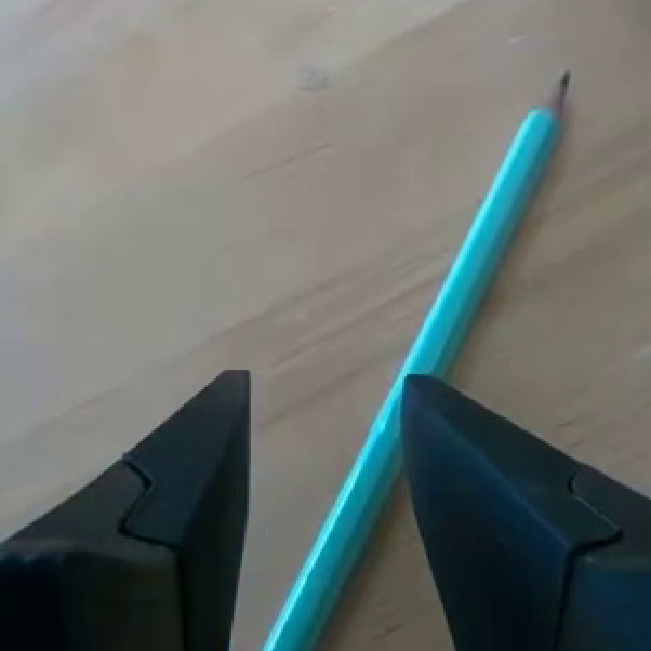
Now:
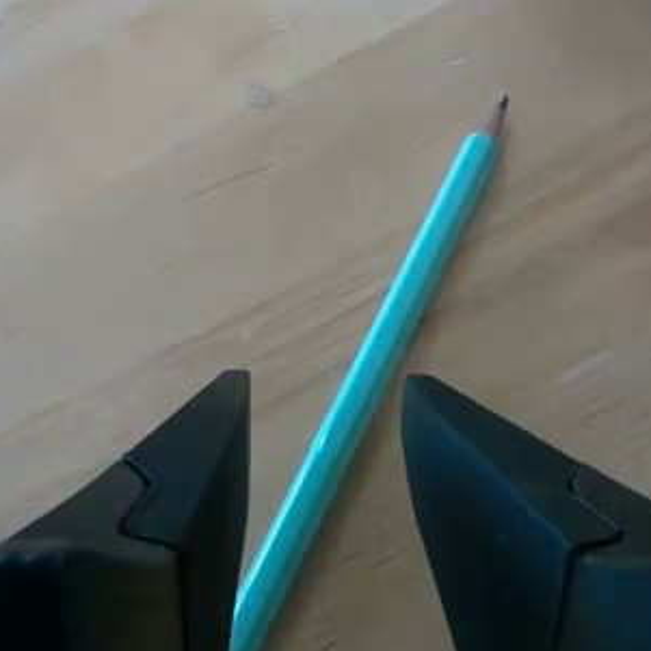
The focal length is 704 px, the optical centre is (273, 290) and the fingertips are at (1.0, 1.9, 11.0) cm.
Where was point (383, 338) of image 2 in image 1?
[444, 319]
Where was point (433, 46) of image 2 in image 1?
[491, 23]
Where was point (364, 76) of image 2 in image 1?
[419, 56]
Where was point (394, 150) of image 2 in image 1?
[452, 130]
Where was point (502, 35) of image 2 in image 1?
[563, 11]
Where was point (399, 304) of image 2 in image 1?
[459, 285]
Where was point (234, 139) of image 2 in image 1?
[286, 122]
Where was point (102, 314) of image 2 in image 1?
[155, 299]
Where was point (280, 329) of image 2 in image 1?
[337, 312]
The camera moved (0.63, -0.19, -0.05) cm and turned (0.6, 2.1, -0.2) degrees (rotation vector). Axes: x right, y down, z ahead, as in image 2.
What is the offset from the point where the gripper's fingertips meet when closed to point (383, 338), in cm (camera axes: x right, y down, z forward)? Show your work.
Same point in image 1: (444, 319)
Lens distortion: small
Corrected for the turn = (444, 319) rotated by (-0.6, -2.1, 0.2) degrees = (417, 327)
Disparity in x = 417 − 383 = 34 px
Pixels from centre = 417 − 273 = 144 px
Depth = (focal length × move right − pixels from centre × move ahead) ÷ disparity = (704 × 0.63 − 144 × (-0.05)) ÷ 34 = (443.52 − (-7.2)) ÷ 34 = 450.72 ÷ 34 = 13.3 cm
Right of the camera = (x − centre x) × depth ÷ focal length = (383 − 273) × 13.3 ÷ 704 = 2.1 cm
Down from the camera = (y − centre y) × depth ÷ focal length = (338 − 290) × 13.3 ÷ 704 = 0.9 cm
Offset = (right, down, depth) − fingertips = (2.1, 0.9, 13.3) − (1.0, 1.9, 11.0) = (1.1, -1.0, 2.3) cm
If I closed now, would that point be between the fingertips? no
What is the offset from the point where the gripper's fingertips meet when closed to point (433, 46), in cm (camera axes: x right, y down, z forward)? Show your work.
Same point in image 1: (491, 23)
Lens distortion: small
Corrected for the turn = (491, 23) rotated by (-0.6, -2.1, 0.2) degrees = (463, 35)
Disparity in x = 463 − 433 = 30 px
Pixels from centre = 463 − 273 = 190 px
Depth = (focal length × move right − pixels from centre × move ahead) ÷ disparity = (704 × 0.63 − 190 × (-0.05)) ÷ 30 = (443.52 − (-9.5)) ÷ 30 = 453.02 ÷ 30 = 15.1 cm
Right of the camera = (x − centre x) × depth ÷ focal length = (433 − 273) × 15.1 ÷ 704 = 3.4 cm
Down from the camera = (y − centre y) × depth ÷ focal length = (46 − 290) × 15.1 ÷ 704 = -5.2 cm
Offset = (right, down, depth) − fingertips = (3.4, -5.2, 15.1) − (1.0, 1.9, 11.0) = (2.4, -7.1, 4.1) cm
If I closed now, would that point be between the fingertips? no
